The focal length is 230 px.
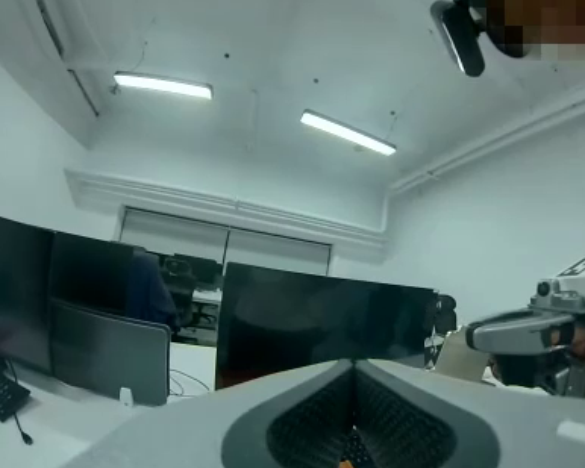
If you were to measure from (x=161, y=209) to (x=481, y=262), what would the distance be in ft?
15.384

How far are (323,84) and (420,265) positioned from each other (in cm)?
287.3

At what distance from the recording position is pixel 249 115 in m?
3.378

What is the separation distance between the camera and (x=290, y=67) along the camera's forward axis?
244.0 cm

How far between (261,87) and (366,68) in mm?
1331

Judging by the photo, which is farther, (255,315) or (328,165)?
(328,165)

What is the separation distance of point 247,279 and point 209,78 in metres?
3.318

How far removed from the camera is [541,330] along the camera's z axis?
11.2 centimetres

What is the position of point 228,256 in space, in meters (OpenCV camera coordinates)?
(-1.074, 0.367, 3.877)

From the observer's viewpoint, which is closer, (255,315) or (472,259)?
(255,315)

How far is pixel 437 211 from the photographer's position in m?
2.940

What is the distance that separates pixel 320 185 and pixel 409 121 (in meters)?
1.804

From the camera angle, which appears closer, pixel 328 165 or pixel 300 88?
pixel 300 88

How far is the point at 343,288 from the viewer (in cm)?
53.7

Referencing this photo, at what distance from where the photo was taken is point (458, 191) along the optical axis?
8.509 ft

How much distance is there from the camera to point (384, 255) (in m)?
4.069

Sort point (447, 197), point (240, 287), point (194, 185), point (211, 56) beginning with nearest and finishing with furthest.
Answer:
point (240, 287)
point (211, 56)
point (447, 197)
point (194, 185)

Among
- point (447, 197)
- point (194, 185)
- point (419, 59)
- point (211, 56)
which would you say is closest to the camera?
point (419, 59)

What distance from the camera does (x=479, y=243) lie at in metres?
2.137

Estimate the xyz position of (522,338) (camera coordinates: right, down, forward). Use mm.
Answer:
(193, 91, 122)

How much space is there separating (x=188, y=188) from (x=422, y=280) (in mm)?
3611

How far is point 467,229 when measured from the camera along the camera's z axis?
234.2 centimetres

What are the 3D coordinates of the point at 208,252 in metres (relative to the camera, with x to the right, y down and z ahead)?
(-1.389, 0.286, 3.829)
